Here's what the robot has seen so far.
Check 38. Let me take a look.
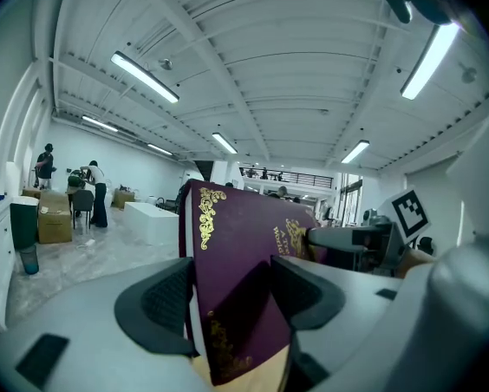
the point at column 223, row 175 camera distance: 4.94 m
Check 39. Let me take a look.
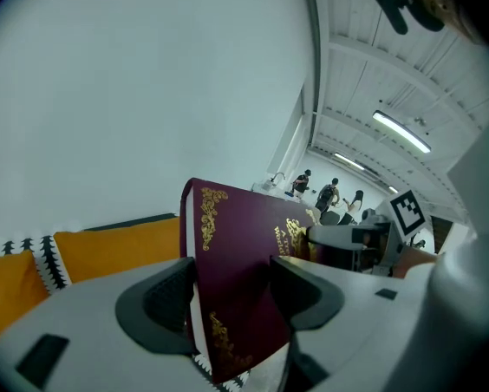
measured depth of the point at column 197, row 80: 0.36 m
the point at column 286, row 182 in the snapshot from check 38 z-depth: 6.88 m
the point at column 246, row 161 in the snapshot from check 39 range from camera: 1.01 m
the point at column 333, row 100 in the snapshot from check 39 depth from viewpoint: 2.03 m
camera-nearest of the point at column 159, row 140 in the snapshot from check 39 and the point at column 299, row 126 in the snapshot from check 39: the point at column 159, row 140 in the snapshot from check 39
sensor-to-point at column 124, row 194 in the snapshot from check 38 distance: 3.59 m
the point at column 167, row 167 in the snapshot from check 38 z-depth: 4.74 m
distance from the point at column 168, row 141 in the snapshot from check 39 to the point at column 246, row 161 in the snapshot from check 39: 0.68 m
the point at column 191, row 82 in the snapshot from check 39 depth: 0.35 m
